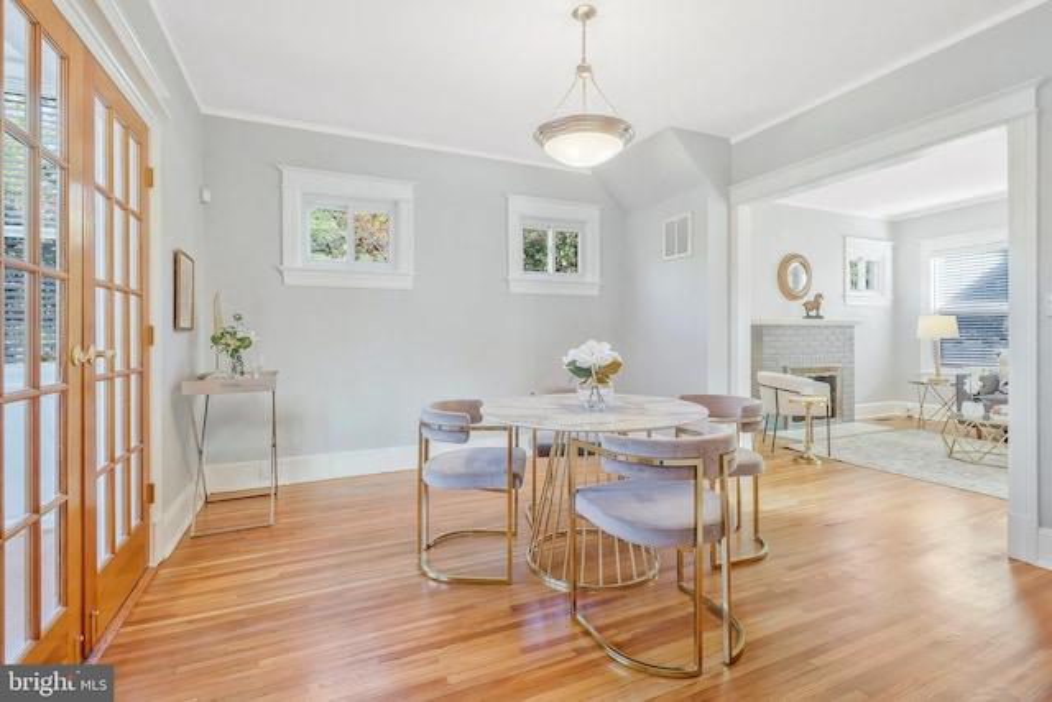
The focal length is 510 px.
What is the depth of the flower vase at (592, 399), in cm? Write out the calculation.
Edges: (576, 396), (614, 396)
True size ≈ 18.2 cm
Size in the image = 614 - 576 = 38 px
Distance from the camera = focal length × true size / size in the image = 510 × 18.2 / 38 = 244.3 cm
